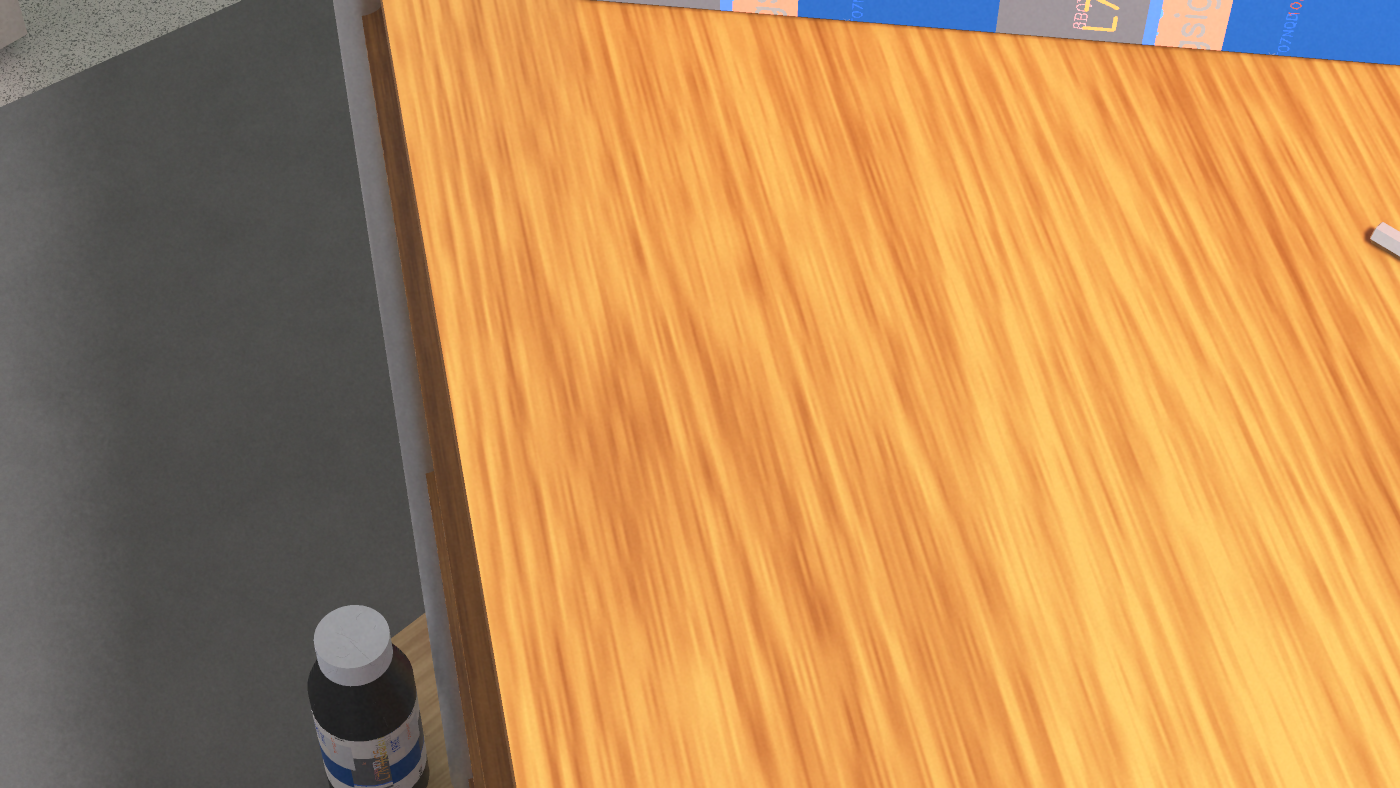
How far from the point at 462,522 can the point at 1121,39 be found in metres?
0.254

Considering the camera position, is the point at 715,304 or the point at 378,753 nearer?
the point at 715,304

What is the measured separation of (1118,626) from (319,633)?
0.680 meters

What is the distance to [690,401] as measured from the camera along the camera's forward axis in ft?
0.968

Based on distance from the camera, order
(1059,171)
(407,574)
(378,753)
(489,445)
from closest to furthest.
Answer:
(489,445) < (1059,171) < (378,753) < (407,574)

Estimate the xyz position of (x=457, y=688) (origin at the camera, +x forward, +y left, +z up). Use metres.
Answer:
(0.934, 0.098, -0.119)

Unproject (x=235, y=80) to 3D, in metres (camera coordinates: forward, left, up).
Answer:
(1.284, 0.257, 0.173)

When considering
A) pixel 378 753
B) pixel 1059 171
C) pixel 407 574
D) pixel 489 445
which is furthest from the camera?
pixel 407 574

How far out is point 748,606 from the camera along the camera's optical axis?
27.5cm

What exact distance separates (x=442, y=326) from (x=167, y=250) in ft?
3.064

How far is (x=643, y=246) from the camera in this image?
312 mm

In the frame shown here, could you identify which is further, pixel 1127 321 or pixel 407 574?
pixel 407 574

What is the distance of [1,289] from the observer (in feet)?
3.885

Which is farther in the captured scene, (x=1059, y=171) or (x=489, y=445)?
(x=1059, y=171)

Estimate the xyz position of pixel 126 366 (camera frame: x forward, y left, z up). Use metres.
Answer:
(1.152, 0.285, 0.014)

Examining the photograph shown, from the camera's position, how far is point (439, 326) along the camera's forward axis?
0.303m

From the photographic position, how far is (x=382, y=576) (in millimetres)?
1072

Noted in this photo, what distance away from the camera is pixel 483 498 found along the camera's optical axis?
285 millimetres

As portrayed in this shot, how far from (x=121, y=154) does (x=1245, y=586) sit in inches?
41.38

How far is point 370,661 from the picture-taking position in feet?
2.991

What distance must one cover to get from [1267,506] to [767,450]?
6.2 centimetres

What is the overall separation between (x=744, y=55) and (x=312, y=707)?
65.0 cm

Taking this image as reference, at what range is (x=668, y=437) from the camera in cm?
29.1
